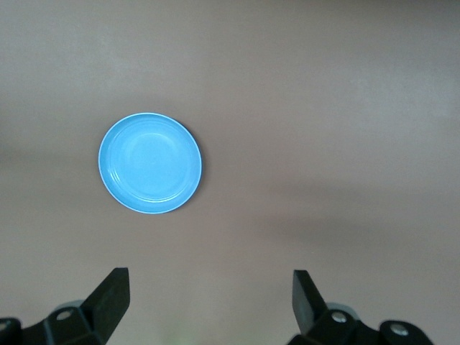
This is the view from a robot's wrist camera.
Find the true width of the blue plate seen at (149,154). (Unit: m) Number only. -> 0.198
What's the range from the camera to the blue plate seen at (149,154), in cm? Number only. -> 54.9
